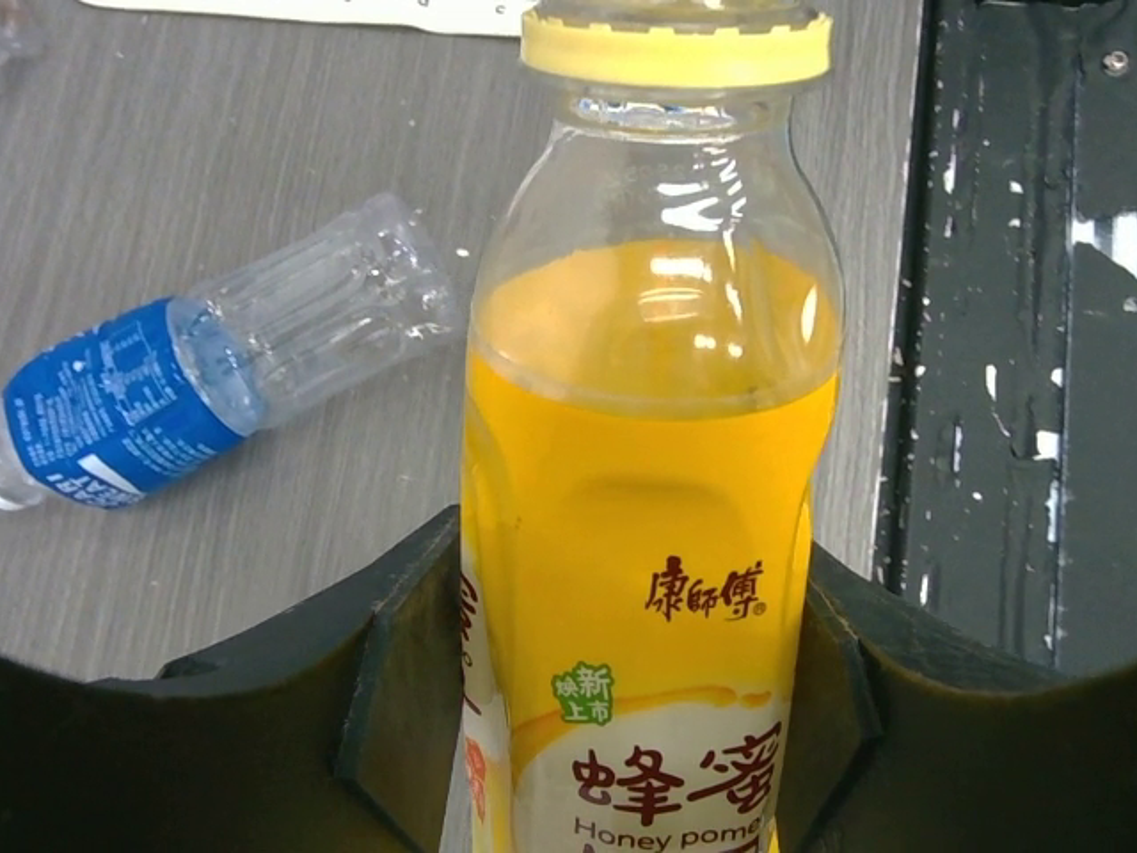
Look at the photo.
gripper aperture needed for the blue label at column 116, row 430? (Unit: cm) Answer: Approximately 6.6 centimetres.
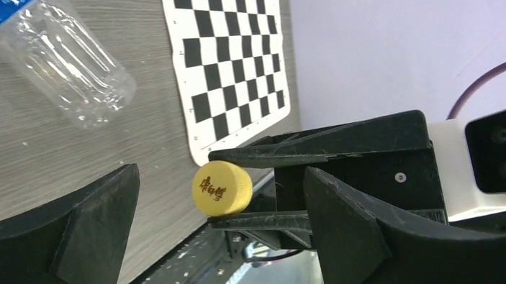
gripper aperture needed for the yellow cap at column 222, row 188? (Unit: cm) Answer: Approximately 3.1 centimetres.
